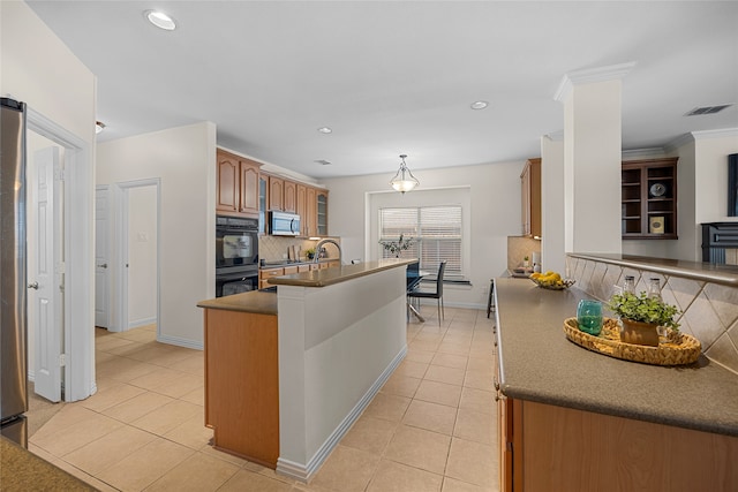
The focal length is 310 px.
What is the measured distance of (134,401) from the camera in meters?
2.47

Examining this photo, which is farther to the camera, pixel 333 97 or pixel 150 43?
pixel 333 97

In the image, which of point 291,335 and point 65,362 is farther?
point 65,362

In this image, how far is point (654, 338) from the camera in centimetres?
101

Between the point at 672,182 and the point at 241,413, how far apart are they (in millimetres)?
5977

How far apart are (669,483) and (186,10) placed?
2.89 meters

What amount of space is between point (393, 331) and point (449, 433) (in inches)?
45.1

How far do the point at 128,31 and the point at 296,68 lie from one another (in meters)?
1.10

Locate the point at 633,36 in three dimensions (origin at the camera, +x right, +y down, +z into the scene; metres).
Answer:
(1.77, -1.41, 2.08)

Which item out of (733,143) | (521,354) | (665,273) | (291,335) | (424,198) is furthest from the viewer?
(424,198)

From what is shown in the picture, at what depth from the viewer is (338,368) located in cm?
200

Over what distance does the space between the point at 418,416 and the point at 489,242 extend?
4039 millimetres

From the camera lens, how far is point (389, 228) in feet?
21.7

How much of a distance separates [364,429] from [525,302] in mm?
1359

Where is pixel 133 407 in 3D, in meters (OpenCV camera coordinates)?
(-1.81, 1.24, 2.39)

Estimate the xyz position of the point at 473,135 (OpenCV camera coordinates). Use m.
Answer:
(1.37, -1.45, 4.07)

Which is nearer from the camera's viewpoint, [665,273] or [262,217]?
[665,273]

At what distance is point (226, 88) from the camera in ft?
9.16

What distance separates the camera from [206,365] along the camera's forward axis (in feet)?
6.31

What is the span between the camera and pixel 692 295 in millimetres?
1111

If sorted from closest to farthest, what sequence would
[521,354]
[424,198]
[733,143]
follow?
1. [521,354]
2. [733,143]
3. [424,198]

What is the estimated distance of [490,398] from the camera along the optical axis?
2.54 meters

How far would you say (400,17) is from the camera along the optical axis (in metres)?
1.91
